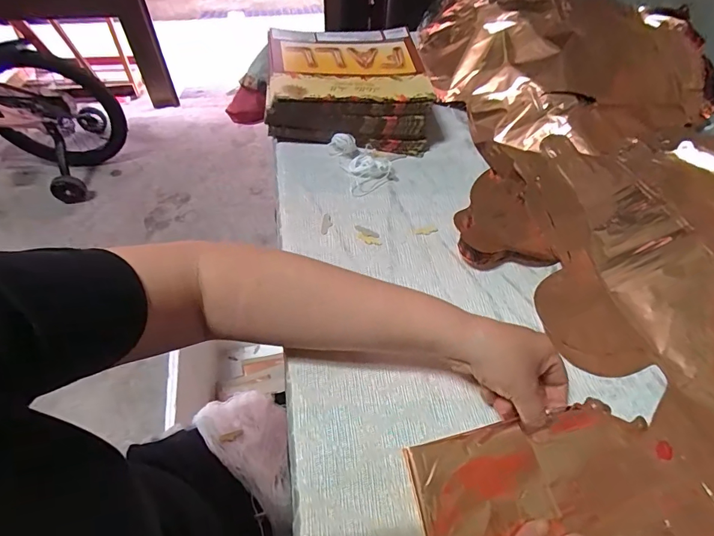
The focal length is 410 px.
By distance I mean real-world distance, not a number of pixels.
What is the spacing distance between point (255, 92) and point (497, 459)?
702 mm

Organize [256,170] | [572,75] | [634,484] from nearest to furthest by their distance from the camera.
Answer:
1. [634,484]
2. [572,75]
3. [256,170]

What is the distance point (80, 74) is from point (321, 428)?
5.479 ft

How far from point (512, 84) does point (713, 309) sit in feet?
1.16

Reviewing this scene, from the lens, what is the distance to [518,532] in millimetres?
300

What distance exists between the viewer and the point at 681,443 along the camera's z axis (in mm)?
351

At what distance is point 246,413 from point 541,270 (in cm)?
37.9

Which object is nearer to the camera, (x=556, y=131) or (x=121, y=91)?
(x=556, y=131)

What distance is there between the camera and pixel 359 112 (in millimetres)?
506

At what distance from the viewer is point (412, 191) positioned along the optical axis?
0.51 meters

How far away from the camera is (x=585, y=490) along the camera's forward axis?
1.047 feet

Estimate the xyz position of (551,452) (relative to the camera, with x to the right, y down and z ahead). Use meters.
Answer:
(0.155, 0.147, 0.330)

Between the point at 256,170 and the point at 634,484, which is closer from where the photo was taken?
the point at 634,484

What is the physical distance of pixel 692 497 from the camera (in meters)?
0.32

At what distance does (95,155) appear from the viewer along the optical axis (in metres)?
1.54

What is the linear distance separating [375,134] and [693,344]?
1.328ft

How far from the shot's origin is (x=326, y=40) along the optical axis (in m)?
0.57

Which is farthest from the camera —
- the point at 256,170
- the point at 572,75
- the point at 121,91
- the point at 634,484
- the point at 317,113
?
the point at 121,91

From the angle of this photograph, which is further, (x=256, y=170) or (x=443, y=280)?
(x=256, y=170)

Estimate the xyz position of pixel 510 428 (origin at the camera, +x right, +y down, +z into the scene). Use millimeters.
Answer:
(125, 130, 336)

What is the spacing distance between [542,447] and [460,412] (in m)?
0.07

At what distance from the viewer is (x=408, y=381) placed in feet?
1.20

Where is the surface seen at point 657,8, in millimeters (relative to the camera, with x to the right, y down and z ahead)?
(426, -367, 586)
